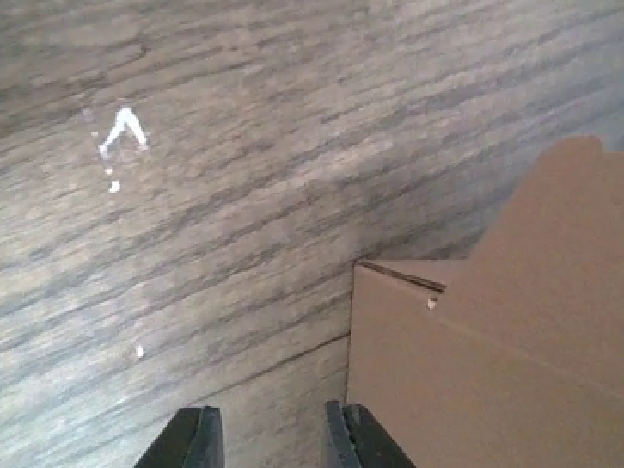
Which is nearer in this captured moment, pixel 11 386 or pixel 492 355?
pixel 492 355

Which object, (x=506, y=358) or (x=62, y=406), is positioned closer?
(x=506, y=358)

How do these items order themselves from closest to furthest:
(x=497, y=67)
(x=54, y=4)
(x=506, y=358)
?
(x=506, y=358) → (x=54, y=4) → (x=497, y=67)

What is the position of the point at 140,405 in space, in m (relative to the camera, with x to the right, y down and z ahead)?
(-0.050, 0.049, 0.194)

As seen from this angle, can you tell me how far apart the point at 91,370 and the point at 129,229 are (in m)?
0.041

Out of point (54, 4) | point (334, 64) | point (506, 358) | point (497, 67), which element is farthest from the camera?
point (497, 67)

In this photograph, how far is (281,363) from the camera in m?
0.210

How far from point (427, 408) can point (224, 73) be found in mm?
106

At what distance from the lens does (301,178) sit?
205 mm

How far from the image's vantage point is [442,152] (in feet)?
0.738

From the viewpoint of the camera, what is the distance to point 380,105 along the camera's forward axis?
213 millimetres

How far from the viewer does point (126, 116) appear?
181 millimetres

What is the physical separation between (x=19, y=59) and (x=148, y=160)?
0.140ft

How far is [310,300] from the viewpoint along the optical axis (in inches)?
8.33

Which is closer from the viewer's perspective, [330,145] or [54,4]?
[54,4]

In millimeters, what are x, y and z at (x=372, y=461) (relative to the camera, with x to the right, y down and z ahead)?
(6, 25, 75)

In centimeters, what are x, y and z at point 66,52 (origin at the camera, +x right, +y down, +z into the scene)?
(-6.5, -4.8, 17.3)

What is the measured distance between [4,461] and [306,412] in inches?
3.52

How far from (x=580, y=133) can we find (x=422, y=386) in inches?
4.95

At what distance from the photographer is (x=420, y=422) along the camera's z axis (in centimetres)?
17.5

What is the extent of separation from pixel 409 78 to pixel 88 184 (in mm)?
106

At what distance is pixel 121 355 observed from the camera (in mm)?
189

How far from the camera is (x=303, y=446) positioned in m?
0.217
